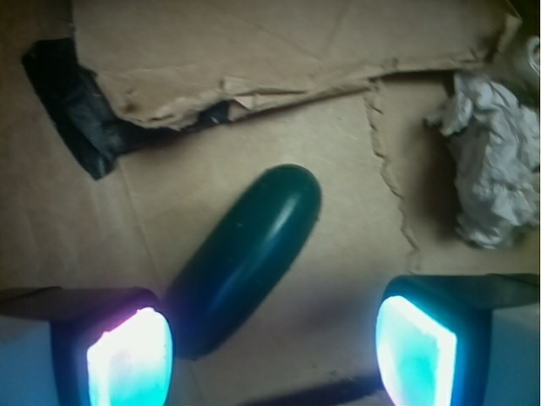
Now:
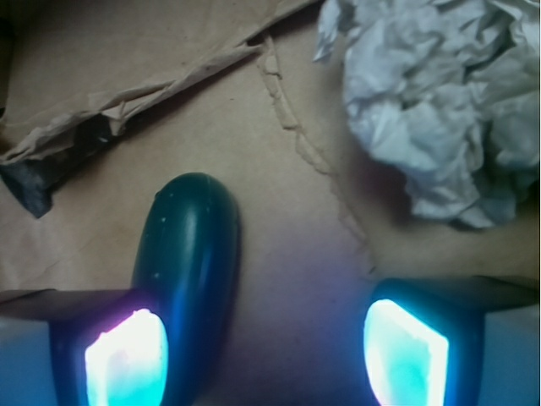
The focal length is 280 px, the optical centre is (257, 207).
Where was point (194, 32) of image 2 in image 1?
[318, 50]
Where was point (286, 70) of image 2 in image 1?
[386, 110]
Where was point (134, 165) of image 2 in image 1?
[232, 150]
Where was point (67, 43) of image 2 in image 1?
[170, 1]
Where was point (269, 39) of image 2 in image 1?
[379, 81]
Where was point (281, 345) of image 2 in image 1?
[339, 321]
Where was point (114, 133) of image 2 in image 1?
[231, 118]
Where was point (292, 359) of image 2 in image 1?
[346, 332]
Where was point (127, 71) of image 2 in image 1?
[247, 61]
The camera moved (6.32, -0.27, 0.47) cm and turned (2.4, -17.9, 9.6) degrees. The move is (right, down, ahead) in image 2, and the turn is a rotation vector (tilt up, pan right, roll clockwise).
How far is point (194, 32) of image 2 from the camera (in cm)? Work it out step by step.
Same point in image 1: (318, 50)
Lens distortion: too large to triangulate
Depth ~ 8.7 cm
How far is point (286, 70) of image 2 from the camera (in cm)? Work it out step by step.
Same point in image 1: (386, 110)
Lens distortion: small
Without the rotation = (386, 110) rotated by (-2.4, 17.9, -9.6) degrees = (487, 71)
Parallax in x = 487 - 286 = 201 px
Pixels from centre = 487 - 257 = 230 px
Depth = (focal length * move right - pixels from centre * move ahead) / parallax = (280 * 6.32 - 230 * 0.47) / 201 = (1769.6 - 108.1) / 201 = 1661.5 / 201 = 8.3 cm
